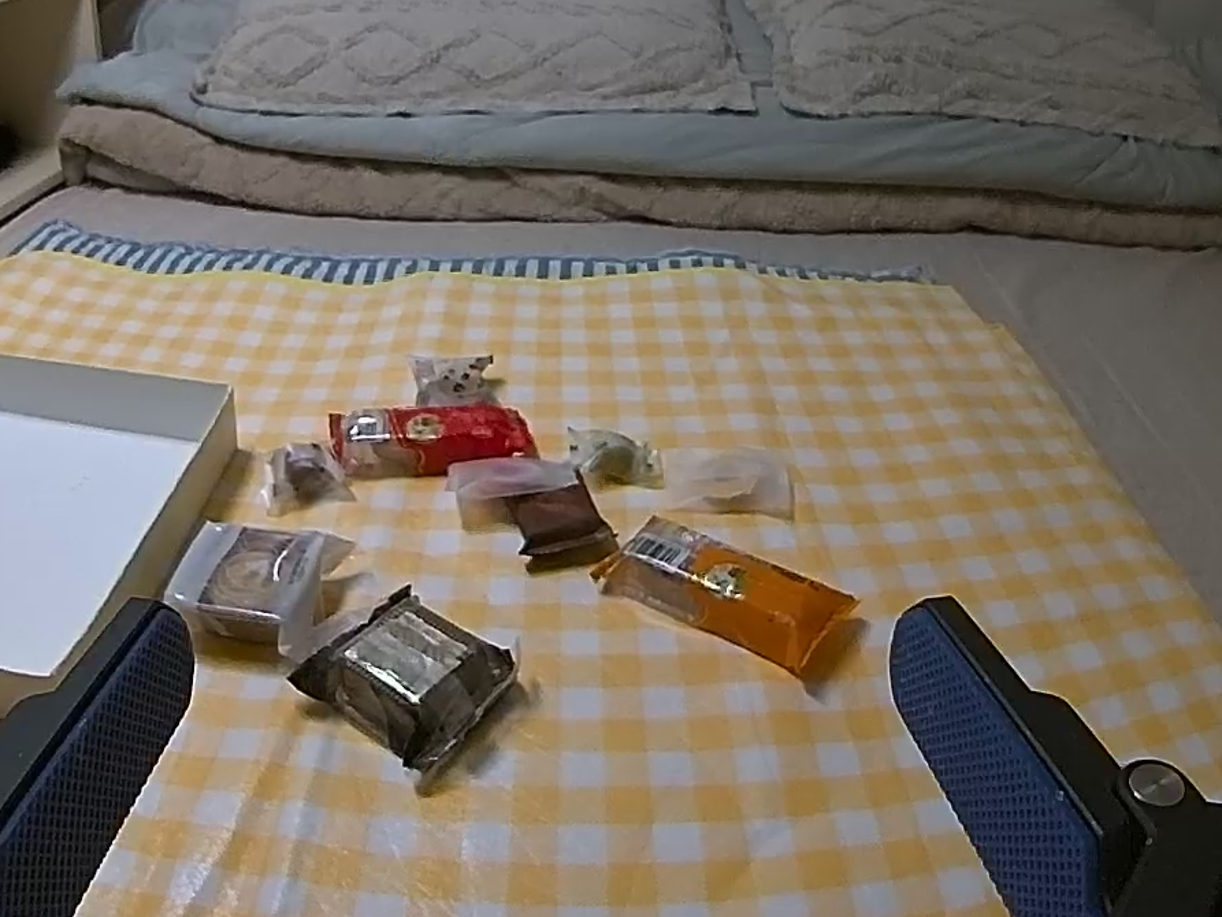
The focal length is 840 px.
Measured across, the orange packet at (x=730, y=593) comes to 0.044 m.
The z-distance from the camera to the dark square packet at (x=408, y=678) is 0.346 m.
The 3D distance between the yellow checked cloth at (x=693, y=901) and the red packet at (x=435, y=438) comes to 0.321 m.
